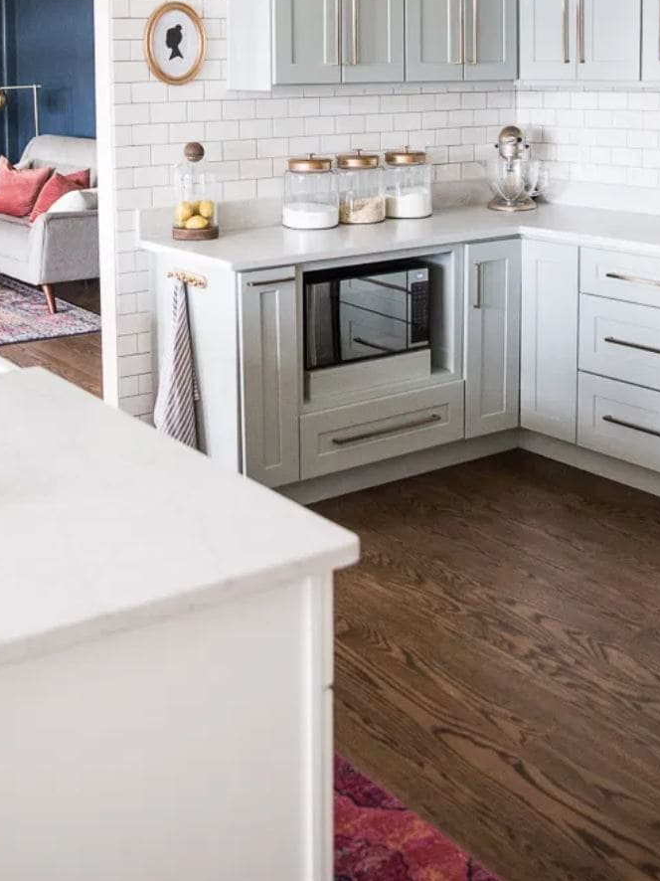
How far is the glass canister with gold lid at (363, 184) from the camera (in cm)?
484.8
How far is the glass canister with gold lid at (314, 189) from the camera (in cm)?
475.8
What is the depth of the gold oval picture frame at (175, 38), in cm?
455.5
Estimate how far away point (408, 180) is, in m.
4.953
